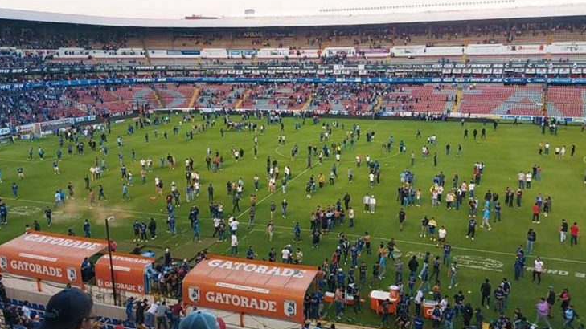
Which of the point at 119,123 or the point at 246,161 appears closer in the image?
the point at 246,161

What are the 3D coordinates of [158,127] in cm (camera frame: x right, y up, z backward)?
(-1505, 410, -5833)

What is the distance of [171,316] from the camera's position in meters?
16.6

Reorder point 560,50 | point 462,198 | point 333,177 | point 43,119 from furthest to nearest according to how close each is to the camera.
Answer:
point 560,50 > point 43,119 > point 333,177 > point 462,198

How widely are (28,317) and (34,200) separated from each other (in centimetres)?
1712

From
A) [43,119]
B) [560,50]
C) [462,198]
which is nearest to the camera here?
[462,198]

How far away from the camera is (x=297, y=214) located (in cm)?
2786

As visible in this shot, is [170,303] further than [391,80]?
No

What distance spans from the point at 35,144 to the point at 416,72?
4886cm

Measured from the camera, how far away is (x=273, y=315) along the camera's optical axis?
54.0 ft

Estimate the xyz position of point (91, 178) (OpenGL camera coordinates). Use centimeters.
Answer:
(-1396, -97, -3596)

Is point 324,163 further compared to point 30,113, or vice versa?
point 30,113

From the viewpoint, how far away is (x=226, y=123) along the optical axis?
58.4 meters

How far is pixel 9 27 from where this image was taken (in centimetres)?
7448

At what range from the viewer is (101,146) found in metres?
47.0

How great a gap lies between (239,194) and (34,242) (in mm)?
12119

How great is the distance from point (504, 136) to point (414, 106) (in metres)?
17.4

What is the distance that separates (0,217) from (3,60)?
4751 centimetres

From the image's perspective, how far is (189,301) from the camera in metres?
17.4

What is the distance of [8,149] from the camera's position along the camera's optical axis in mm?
47330

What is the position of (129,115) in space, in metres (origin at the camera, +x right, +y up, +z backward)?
(-21.15, 6.38, -67.08)

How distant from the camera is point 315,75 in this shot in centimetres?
7665

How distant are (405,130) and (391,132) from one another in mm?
1970
